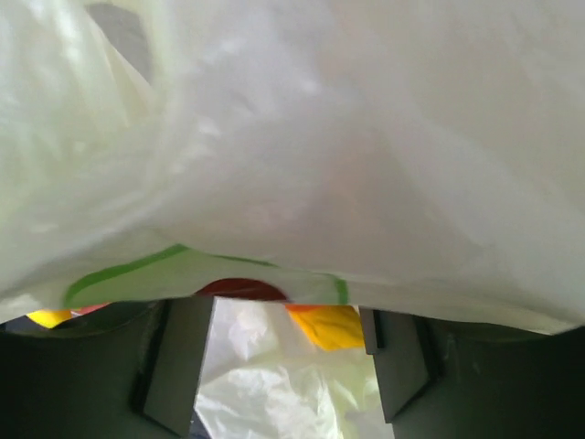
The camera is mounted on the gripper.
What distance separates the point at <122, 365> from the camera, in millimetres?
71
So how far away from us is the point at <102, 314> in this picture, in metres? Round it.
0.08
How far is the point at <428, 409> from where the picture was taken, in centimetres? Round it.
8
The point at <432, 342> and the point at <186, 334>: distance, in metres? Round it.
0.07
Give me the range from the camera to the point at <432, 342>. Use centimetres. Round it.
7
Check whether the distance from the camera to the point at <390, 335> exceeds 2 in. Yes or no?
Yes.
